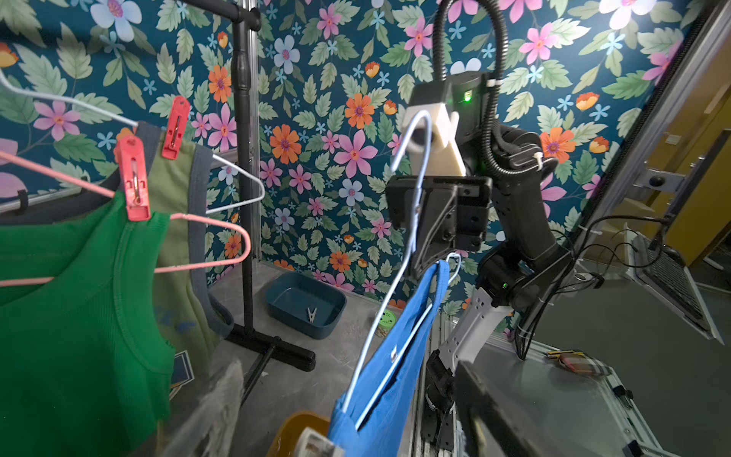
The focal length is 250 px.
Query: What's the distance from the claw tips to the red clothespin at (181, 105)? No need to be exact.
Result: 27 centimetres
